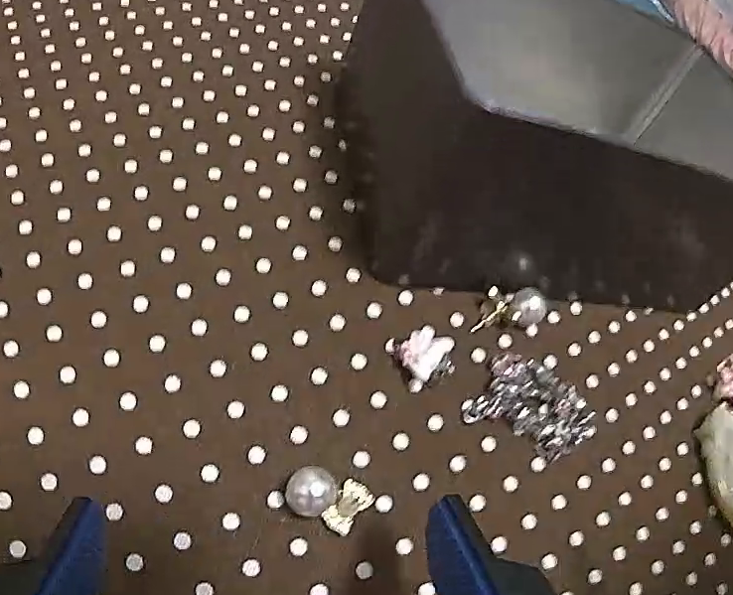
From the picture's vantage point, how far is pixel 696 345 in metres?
0.215

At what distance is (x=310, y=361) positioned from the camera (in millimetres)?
158

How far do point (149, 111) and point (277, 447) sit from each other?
0.399 feet

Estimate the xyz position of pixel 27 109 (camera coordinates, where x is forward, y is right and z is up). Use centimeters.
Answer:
(17.5, -11.0, 6.5)

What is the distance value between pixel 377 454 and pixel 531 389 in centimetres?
5.3

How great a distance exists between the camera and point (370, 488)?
5.68 inches

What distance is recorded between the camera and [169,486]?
5.09 inches

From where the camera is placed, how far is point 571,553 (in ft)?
0.499

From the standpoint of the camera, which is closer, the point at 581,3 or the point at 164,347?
the point at 164,347

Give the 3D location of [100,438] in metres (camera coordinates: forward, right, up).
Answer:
(0.129, -0.061, -0.032)

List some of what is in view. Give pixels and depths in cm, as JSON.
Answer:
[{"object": "small gold clip", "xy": [349, 508], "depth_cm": 13.8}, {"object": "small pink-and-white charm", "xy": [421, 355], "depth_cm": 16.1}, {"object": "metal tin", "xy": [547, 163], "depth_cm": 14.1}]

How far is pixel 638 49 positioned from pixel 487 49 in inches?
2.63

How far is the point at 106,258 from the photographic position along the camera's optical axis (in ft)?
0.508

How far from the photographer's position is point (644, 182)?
5.91 inches

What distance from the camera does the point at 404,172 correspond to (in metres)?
0.158

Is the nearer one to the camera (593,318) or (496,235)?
(496,235)

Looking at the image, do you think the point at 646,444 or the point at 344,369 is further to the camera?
the point at 646,444

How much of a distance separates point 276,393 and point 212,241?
4.9 cm
